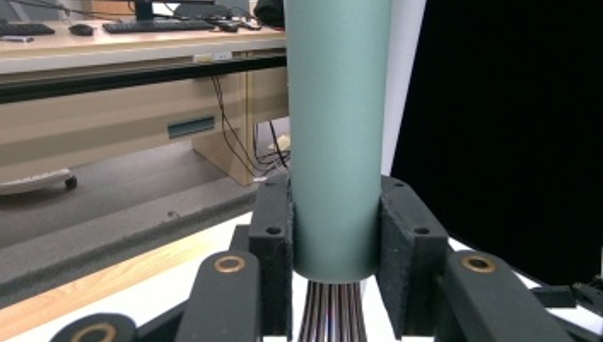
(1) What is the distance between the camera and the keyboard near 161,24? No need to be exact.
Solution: 1.6 m.
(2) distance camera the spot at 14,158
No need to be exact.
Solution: 1.2 m.
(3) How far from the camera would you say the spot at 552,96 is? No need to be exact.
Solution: 0.6 m.
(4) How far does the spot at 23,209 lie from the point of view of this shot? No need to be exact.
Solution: 1.6 m.
